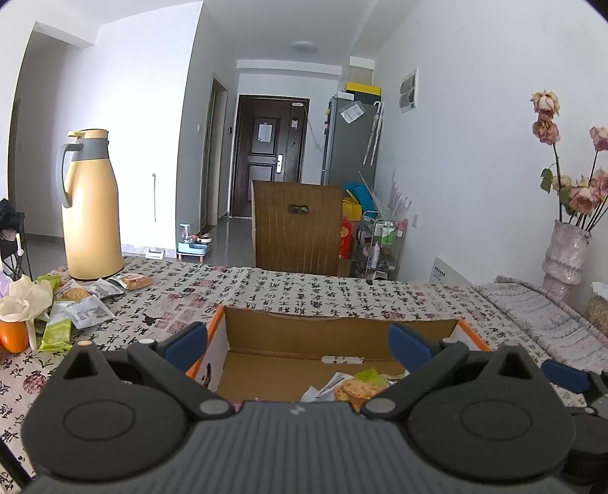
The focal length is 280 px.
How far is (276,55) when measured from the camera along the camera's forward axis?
3.46 meters

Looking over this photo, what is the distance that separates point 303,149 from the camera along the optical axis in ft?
14.54

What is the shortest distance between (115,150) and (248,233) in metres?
2.00

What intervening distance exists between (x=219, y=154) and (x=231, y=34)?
1.71m

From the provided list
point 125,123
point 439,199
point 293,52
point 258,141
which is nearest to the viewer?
point 439,199

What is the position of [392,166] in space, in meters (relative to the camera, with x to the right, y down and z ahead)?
(0.836, -0.790, 2.370)

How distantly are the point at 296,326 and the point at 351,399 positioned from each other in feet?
0.41

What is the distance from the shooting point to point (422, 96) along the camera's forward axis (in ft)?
5.51

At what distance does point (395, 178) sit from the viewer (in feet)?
7.41

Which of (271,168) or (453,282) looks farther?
(271,168)

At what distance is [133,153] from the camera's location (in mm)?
2308

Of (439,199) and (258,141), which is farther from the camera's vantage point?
(258,141)

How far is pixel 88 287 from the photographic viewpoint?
0.41 m

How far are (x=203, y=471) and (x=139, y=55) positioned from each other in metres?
3.23

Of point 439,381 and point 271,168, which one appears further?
point 271,168

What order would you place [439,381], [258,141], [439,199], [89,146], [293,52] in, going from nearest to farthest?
1. [439,381]
2. [89,146]
3. [439,199]
4. [293,52]
5. [258,141]

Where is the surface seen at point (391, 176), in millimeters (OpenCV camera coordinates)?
(822, -691, 2368)

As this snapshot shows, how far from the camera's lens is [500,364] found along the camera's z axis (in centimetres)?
6.7

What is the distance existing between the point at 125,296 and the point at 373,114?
9.664ft

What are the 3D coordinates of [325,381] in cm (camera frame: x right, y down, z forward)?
(3.1, 15.3, 31.7)

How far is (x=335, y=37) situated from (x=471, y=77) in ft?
7.87

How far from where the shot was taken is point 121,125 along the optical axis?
2.20 meters

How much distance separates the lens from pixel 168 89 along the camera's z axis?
214.6 centimetres
